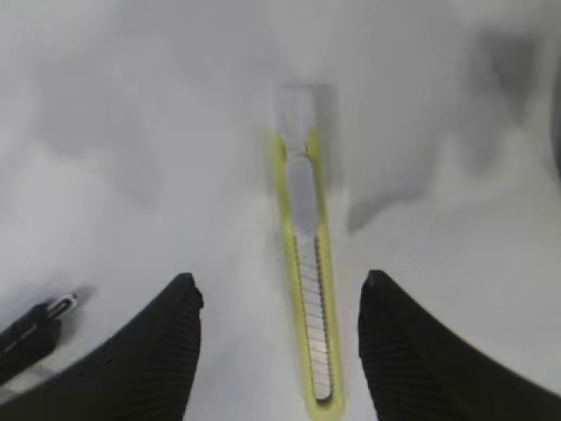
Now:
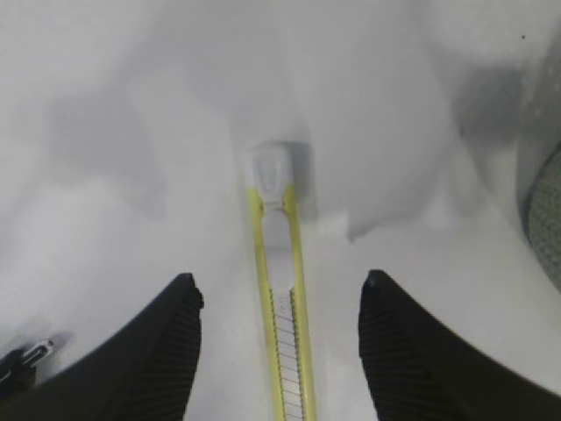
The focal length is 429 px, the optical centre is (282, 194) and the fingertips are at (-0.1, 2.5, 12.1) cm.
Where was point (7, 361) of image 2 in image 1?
[31, 315]
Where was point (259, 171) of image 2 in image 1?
[283, 115]
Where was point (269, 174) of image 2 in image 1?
[292, 119]
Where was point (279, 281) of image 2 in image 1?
[303, 229]
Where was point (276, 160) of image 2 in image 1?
[300, 102]
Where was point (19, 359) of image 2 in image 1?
[45, 312]
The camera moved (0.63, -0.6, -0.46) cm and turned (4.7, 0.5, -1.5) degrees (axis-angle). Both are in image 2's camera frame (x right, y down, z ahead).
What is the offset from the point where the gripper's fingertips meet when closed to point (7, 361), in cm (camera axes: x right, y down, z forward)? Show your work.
Same point in image 1: (31, 315)
Lens distortion: small
Corrected for the turn = (31, 315) rotated by (-4.7, -0.5, 1.5) degrees = (16, 348)
Disparity in y = 348 - 361 = -13 px
Pixels from centre = 348 - 194 = 154 px
Depth = (focal length * move down - pixels from centre * move ahead) / disparity = (429 * (-0.6) - 154 * (-0.46)) / (-13) = (-257.4 - (-70.84)) / (-13) = -186.56 / (-13) = 14.4 cm
Right of the camera = (x - centre x) * depth / focal length = (7 - 282) * 14.4 / 429 = -9.2 cm
Down from the camera = (y - centre y) * depth / focal length = (361 - 194) * 14.4 / 429 = 5.6 cm
From the fingertips = (right, down, depth) - fingertips = (-9.2, 5.6, 14.4) - (-0.1, 2.5, 12.1) = (-9.1, 3.1, 2.3) cm
If I closed now, would that point be between the fingertips? no
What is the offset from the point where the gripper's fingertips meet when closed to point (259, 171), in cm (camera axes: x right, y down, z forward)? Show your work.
Same point in image 1: (283, 115)
Lens distortion: small
Corrected for the turn = (283, 115) rotated by (-4.7, -0.5, 1.5) degrees = (281, 151)
Disparity in x = 281 - 259 = 22 px
Pixels from centre = 281 - 282 = -1 px
Depth = (focal length * move right - pixels from centre * move ahead) / disparity = (429 * 0.63 - (-1) * (-0.46)) / 22 = (270.27 - 0.46) / 22 = 269.81 / 22 = 12.3 cm
Right of the camera = (x - centre x) * depth / focal length = (259 - 282) * 12.3 / 429 = -0.7 cm
Down from the camera = (y - centre y) * depth / focal length = (171 - 194) * 12.3 / 429 = -0.7 cm
From the fingertips = (right, down, depth) - fingertips = (-0.7, -0.7, 12.3) - (-0.1, 2.5, 12.1) = (-0.6, -3.2, 0.2) cm
If I closed now, would that point be between the fingertips? no
